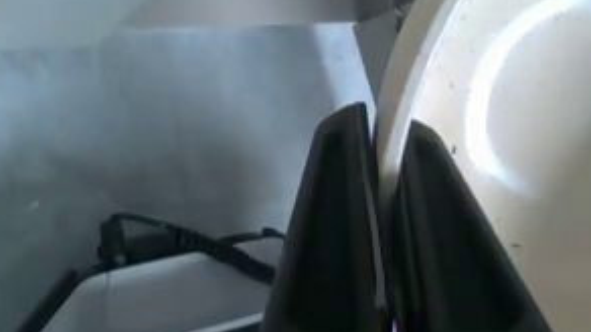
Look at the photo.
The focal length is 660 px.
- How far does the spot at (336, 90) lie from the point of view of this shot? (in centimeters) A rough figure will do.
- 110 cm.
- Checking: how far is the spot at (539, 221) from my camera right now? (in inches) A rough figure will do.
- 7 in.
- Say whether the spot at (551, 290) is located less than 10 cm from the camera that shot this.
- No.
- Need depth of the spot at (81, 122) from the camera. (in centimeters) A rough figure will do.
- 90 cm.
